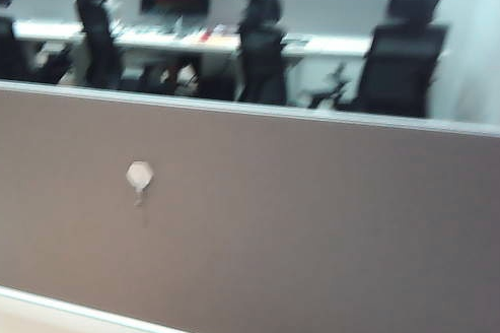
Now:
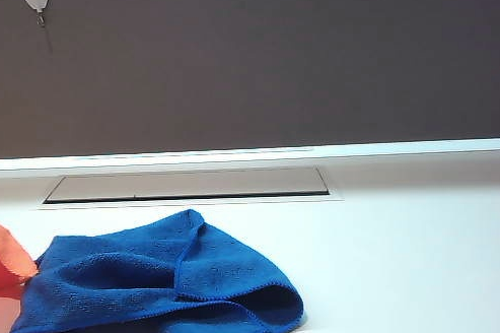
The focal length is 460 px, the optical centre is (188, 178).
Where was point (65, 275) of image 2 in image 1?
out of view
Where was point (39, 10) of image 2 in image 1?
[139, 188]
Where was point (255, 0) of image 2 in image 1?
[394, 231]
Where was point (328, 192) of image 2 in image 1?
out of view
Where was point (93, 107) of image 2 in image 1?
[181, 287]
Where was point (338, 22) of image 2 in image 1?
out of view
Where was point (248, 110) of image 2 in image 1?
out of view
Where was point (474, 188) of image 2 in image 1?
out of view
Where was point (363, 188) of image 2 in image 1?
out of view
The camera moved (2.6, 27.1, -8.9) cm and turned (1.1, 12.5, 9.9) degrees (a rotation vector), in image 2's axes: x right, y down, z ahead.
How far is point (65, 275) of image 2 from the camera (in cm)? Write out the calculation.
Match in image 1: out of view, so can't triangulate
Depth ≈ 36.4 cm
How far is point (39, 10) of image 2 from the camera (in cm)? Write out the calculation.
Match in image 1: (139, 188)
Lens distortion: small
With the camera's turn undone = (139, 188) rotated by (-1.1, -12.5, -9.9) degrees = (37, 215)
Disparity in y = 215 - 10 = 205 px
Pixels from centre = 215 - 178 = 37 px
Depth = (focal length × move down - pixels from centre × move ahead) / disparity = (460 × 27.1 - 37 × (-8.9)) / 205 = (12466 - (-329.3)) / 205 = 12795.3 / 205 = 62.4 cm
